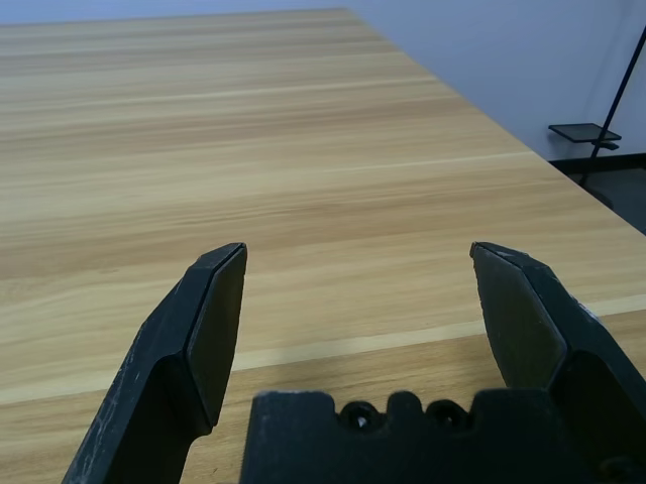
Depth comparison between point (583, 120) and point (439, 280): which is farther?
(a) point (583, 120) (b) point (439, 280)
(a)
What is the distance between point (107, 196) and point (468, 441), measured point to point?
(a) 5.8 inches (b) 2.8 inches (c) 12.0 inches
(c)
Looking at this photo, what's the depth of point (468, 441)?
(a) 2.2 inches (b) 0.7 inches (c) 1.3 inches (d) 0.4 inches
(a)
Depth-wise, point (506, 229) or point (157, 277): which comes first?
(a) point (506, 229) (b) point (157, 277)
(b)
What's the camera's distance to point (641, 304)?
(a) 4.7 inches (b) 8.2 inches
(b)
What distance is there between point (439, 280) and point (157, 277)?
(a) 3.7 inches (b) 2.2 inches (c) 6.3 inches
(c)
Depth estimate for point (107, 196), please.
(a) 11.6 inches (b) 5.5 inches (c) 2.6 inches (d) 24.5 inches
(a)
